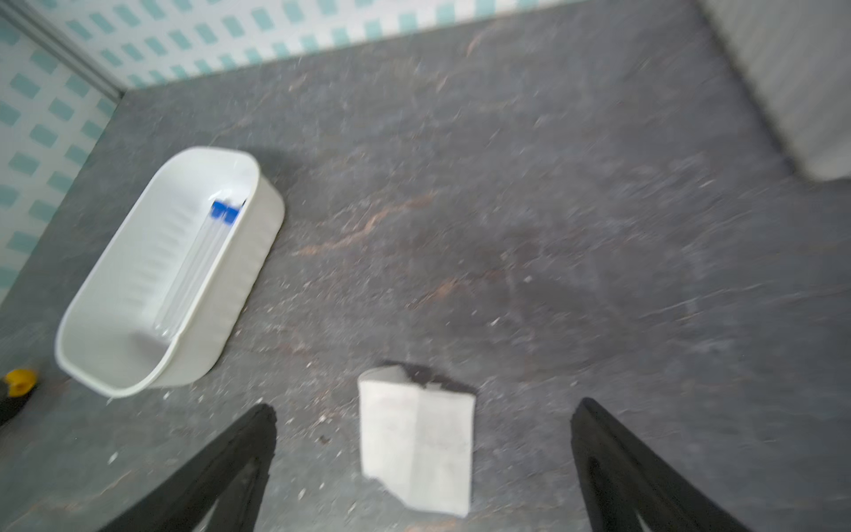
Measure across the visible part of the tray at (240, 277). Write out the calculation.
Physical size ~ 17.1 cm
Opposite edges: (113, 235), (239, 315)
Size in pixels = sqrt((239 - 113)**2 + (315 - 235)**2) = 149 px
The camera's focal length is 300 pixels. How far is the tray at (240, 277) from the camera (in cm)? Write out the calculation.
Depth = focal length * physical size / size in pixels = 300 * 17.1 / 149 = 34.4 cm
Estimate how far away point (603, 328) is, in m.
0.25
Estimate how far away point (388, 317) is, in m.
0.30
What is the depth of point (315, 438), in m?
0.27
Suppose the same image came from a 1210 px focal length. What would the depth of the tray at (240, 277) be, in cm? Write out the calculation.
Depth = focal length * physical size / size in pixels = 1210 * 17.1 / 149 = 138.9 cm
